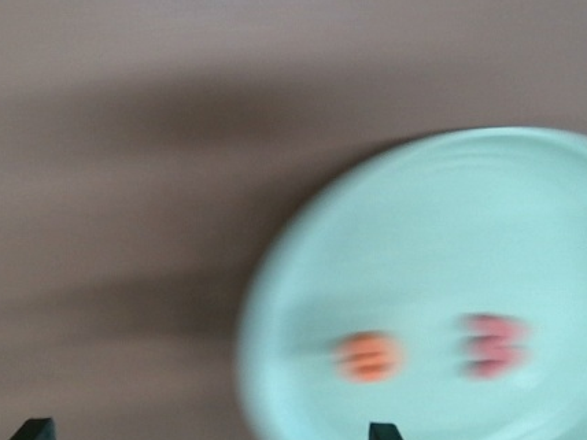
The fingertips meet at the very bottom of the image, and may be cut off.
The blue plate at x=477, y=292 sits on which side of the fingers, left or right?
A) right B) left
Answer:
A)
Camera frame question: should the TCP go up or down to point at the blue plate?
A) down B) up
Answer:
B)
